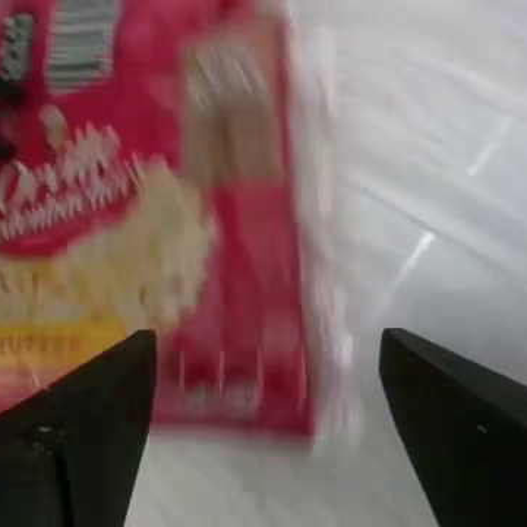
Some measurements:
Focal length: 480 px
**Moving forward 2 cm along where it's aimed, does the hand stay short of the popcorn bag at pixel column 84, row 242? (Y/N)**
Y.

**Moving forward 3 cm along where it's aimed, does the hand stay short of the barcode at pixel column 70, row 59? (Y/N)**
Y.

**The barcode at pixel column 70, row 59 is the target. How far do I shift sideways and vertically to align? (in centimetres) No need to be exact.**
6 cm to the left and 6 cm up in the gripper's frame.

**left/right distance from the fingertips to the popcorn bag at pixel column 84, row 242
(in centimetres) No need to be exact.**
Approximately 5 cm to the left.

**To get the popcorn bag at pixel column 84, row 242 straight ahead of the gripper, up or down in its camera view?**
Up, toward the popcorn bag at pixel column 84, row 242.

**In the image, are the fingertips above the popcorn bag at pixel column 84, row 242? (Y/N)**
N.

